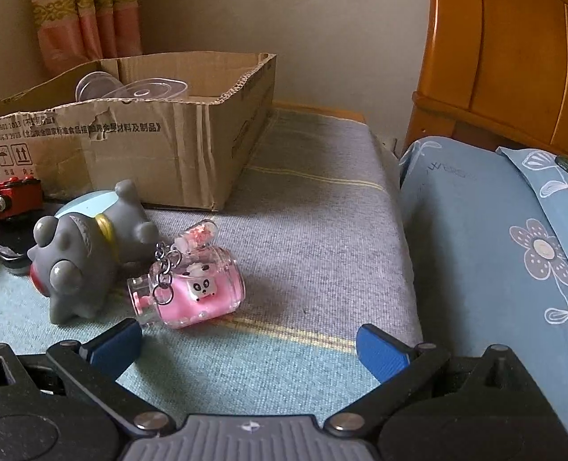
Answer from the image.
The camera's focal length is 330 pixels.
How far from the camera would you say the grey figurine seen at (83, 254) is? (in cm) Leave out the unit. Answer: 13.3
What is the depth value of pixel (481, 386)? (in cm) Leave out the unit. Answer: 6.4
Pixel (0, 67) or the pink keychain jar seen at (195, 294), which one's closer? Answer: pink keychain jar seen at (195, 294)
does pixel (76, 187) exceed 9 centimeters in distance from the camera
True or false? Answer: True
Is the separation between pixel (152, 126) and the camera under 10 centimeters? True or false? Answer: False
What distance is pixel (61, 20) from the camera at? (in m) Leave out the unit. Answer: 0.481
